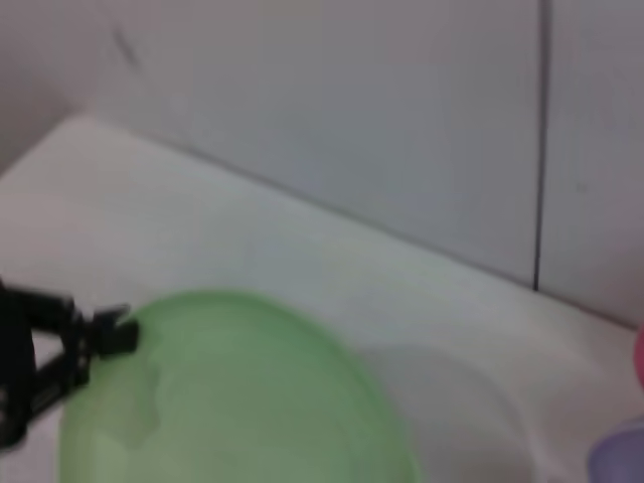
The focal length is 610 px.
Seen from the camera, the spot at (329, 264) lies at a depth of 54.3 centimeters.
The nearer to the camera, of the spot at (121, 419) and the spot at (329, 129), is the spot at (121, 419).
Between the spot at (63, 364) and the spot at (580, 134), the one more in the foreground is the spot at (63, 364).
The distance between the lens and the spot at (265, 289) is 54.3 centimeters.
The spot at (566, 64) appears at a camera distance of 30.7 centimeters.
